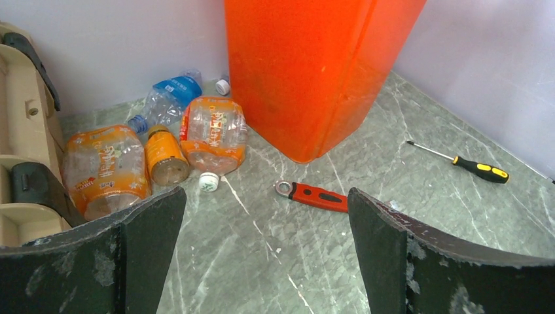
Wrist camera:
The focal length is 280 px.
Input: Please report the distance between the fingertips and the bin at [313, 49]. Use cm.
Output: Looks like 28.5 cm.
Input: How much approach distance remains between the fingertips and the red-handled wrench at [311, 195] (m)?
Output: The red-handled wrench at [311, 195] is 0.179 m ahead.
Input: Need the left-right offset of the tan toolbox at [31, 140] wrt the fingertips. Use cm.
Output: Roughly 24.6 cm to the left for the tan toolbox at [31, 140].
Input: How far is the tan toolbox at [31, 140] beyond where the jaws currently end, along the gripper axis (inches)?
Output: Close to 4.4 in.
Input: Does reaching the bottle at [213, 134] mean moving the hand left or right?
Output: That's left.
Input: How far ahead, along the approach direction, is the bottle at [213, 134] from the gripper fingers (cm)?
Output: I'd say 28.0 cm.
